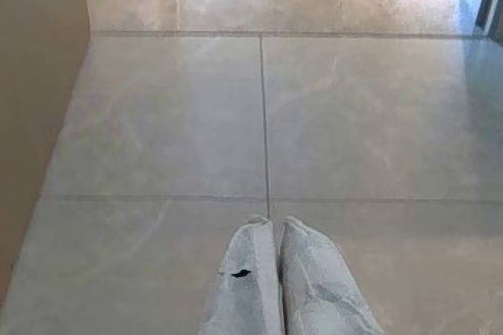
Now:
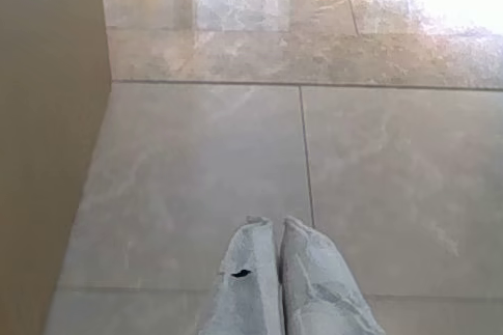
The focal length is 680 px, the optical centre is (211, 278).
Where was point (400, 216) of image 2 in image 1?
[343, 138]
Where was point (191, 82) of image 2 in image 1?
[162, 34]
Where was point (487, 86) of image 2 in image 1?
[431, 34]
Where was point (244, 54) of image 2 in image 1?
[211, 10]
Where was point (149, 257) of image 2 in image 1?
[120, 172]
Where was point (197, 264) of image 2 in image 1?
[162, 177]
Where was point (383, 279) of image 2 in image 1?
[323, 187]
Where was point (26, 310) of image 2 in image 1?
[11, 202]
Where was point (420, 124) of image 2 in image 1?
[366, 66]
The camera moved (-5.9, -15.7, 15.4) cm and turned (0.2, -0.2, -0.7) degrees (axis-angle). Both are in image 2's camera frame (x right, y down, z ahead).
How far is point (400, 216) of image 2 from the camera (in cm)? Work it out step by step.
Match in image 1: (343, 138)
Lens distortion: small
With the camera's turn undone = (343, 138) rotated by (-0.2, 0.2, 0.7) degrees = (347, 142)
Disparity in y = 142 - 216 = -74 px
Pixels from centre = 142 - 278 = -136 px
Depth = (focal length × move down - pixels from centre × move ahead) / disparity = (680 × (-15.7) - (-136) × 15.4) / (-74) = (-10676 - (-2094.4)) / (-74) = -8581.6 / (-74) = 116.0 cm
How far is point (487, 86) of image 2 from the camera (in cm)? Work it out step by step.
Match in image 1: (431, 34)
Lens distortion: small
With the camera's turn undone = (431, 34) rotated by (-0.2, 0.2, 0.7) degrees = (436, 39)
Disparity in x = 436 - 487 = -51 px
Pixels from centre = 436 - 211 = 225 px
Depth = (focal length × move right - pixels from centre × move ahead) / disparity = (680 × (-5.9) - 225 × 15.4) / (-51) = (-4012 - 3465) / (-51) = -7477 / (-51) = 146.6 cm
